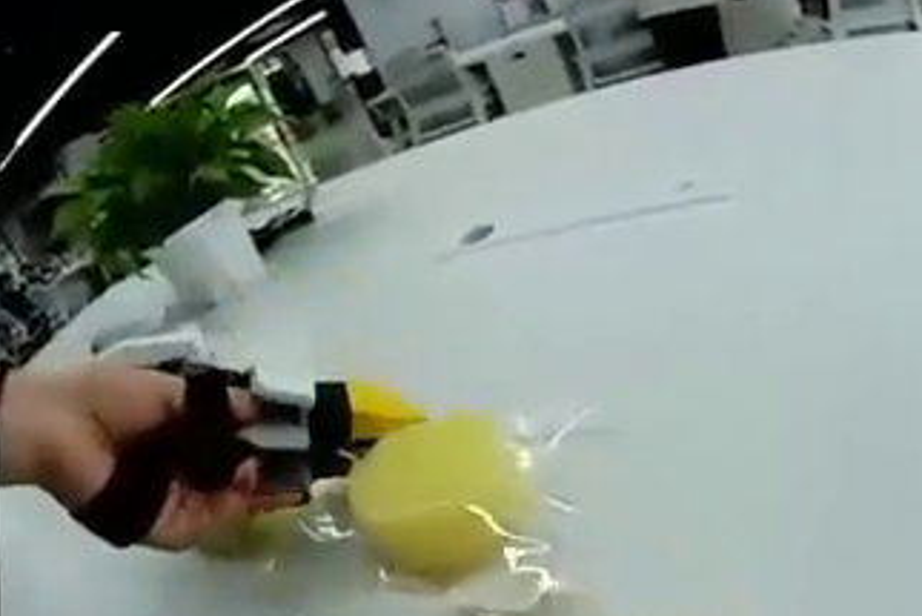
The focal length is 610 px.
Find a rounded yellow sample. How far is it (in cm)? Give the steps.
Location: (442, 491)
Edges: (368, 534), (519, 459)
Size in the image = √((519 − 368)² + (534 − 459)²) = 169 px
Real size ≈ 7.4 cm
Distance = focal length × real size ÷ size in the image = 610 × 7.4 ÷ 169 = 26.7 cm
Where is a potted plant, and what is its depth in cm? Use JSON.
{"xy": [170, 170], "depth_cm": 71.6}
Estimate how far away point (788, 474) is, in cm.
22.2
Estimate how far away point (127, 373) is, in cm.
26.6
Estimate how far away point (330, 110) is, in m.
5.11
